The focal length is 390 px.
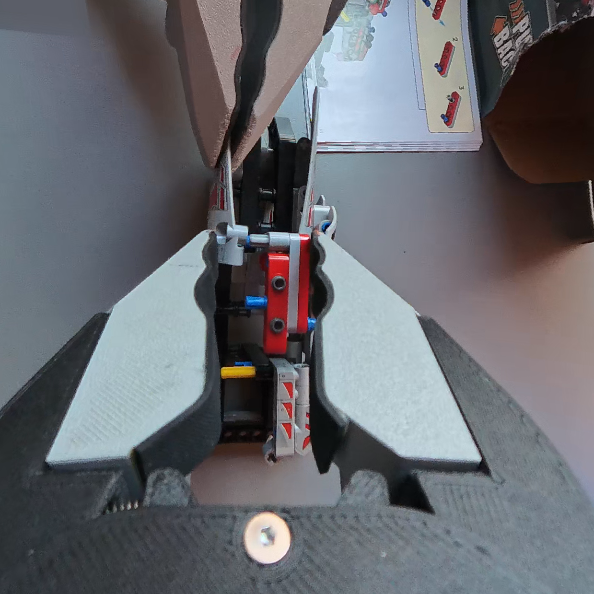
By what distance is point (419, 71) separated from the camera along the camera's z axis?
269 mm

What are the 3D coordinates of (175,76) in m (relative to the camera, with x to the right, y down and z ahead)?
(-0.076, -0.137, 0.225)

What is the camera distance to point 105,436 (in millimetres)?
65

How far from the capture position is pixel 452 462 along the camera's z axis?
67mm

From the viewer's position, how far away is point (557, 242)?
29.7 cm

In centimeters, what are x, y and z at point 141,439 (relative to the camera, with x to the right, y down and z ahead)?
(-2.7, 2.4, 6.5)

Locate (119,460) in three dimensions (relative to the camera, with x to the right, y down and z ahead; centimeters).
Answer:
(-2.9, 2.6, 6.2)

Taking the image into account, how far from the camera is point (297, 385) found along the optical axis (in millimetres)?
169

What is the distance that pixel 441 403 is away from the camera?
0.08 meters

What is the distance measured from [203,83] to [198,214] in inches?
4.19

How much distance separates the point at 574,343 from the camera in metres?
0.30

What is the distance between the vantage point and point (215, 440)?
78 mm

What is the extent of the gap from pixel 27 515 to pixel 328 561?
43 mm

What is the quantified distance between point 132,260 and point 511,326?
258 mm

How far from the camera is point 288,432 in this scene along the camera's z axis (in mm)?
169
